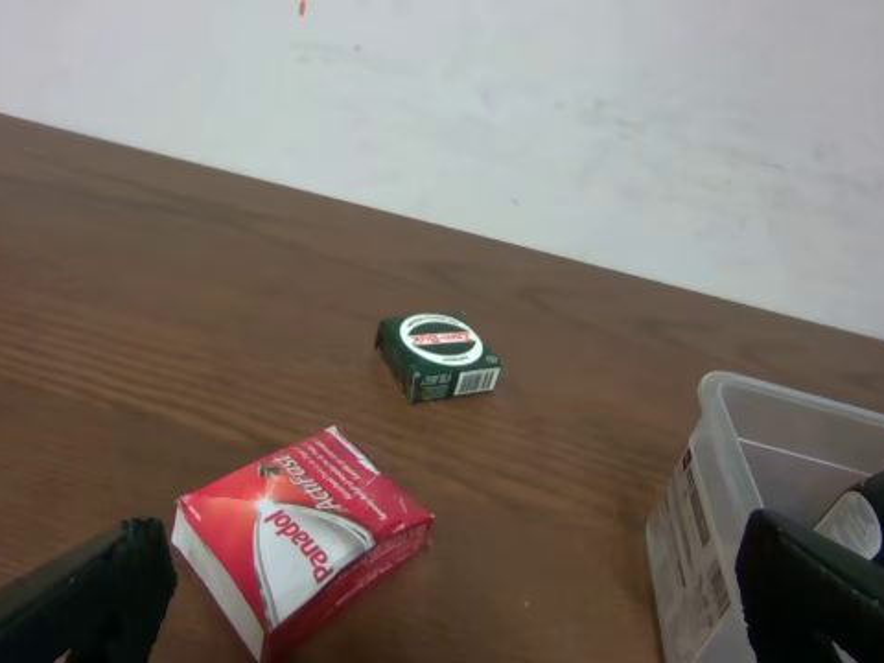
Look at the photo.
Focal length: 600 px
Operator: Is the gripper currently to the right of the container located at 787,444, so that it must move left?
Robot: no
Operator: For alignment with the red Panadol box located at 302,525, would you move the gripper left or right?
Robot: left
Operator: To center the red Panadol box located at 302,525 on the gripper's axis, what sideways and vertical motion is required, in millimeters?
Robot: left 55 millimeters and down 103 millimeters
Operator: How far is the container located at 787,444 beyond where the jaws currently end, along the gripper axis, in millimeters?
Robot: 169 millimeters
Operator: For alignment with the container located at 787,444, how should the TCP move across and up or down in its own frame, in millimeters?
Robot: right 171 millimeters and down 106 millimeters
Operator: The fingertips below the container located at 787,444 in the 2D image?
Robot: yes
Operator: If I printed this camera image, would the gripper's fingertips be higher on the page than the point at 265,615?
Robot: yes
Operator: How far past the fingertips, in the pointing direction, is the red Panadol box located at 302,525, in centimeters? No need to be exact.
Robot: 11 centimeters
